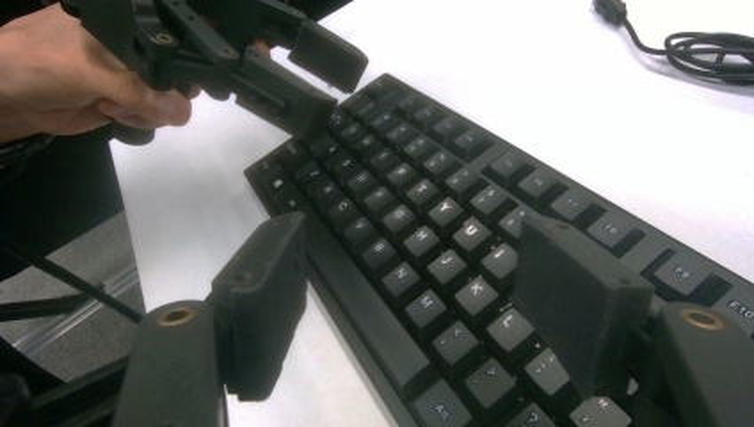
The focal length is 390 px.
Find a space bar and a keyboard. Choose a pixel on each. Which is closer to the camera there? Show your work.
Space bar: pixel (399, 356), depth ~ 15.5 cm
Keyboard: pixel (415, 191), depth ~ 20.2 cm
Comparison: 15.5 < 20.2
Closer to the camera: space bar
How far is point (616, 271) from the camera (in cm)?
7.0
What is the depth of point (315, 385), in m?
0.176
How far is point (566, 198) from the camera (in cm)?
17.2
